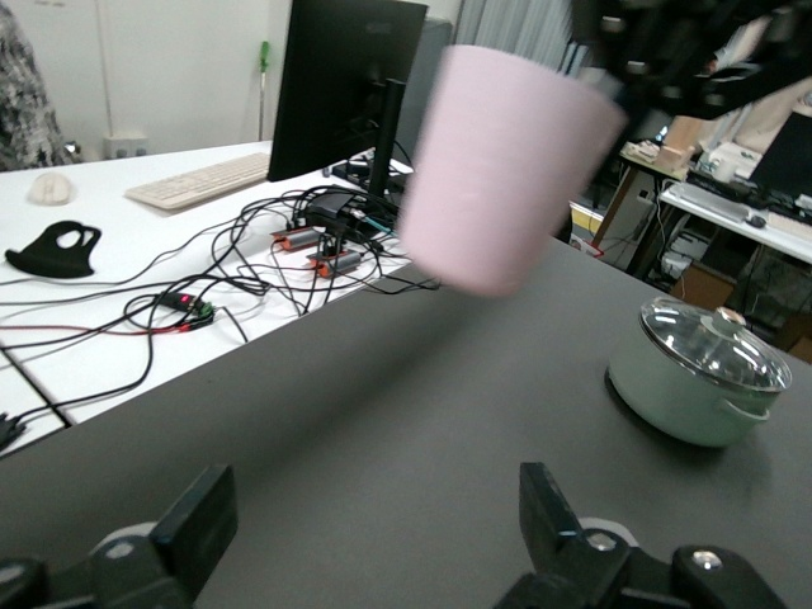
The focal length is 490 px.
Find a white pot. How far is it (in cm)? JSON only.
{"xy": [703, 379], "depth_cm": 71.4}
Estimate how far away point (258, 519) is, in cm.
52.6
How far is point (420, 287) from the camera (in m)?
0.988
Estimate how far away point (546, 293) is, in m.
1.094
